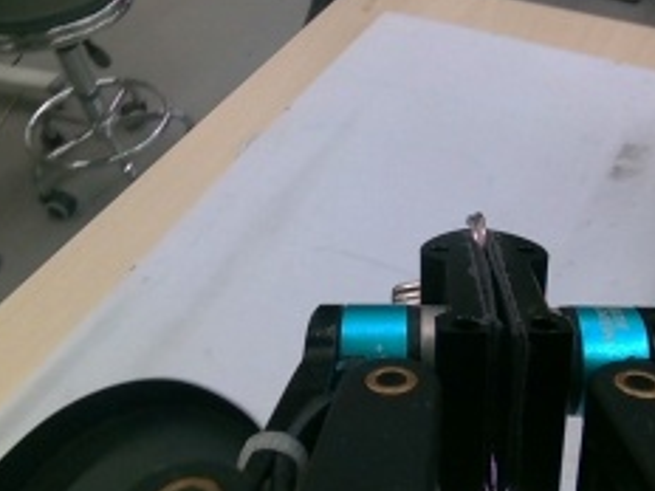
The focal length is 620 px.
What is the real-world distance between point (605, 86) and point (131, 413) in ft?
1.56

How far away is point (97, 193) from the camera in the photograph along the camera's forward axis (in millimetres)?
1516

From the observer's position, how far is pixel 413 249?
437mm

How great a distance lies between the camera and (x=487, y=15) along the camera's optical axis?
2.203 ft

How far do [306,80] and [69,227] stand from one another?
1.03 meters

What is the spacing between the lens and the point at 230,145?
563mm

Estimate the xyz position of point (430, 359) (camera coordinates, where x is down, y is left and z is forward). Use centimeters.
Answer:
(1.6, -1.4, 8.4)

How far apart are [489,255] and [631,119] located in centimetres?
47.7

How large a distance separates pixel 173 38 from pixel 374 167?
1.63 m

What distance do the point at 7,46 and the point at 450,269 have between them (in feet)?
4.10

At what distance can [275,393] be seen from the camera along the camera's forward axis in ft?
1.23

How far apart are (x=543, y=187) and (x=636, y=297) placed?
0.386 feet

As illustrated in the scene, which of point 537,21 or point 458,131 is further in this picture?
point 537,21

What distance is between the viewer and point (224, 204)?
0.49 metres

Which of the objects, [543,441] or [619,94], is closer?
[543,441]

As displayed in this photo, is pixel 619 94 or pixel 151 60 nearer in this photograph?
pixel 619 94

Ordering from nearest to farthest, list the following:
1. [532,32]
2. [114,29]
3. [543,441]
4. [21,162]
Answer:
1. [543,441]
2. [532,32]
3. [21,162]
4. [114,29]

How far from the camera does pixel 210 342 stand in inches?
15.93

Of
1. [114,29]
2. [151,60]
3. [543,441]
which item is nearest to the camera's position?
[543,441]

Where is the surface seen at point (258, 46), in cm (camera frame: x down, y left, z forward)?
(-58.9, 19.6, 186.9)

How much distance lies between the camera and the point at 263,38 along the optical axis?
1.90 metres

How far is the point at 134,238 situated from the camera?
49.4cm

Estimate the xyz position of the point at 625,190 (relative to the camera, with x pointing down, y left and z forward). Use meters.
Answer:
(-0.043, -0.233, 0.452)
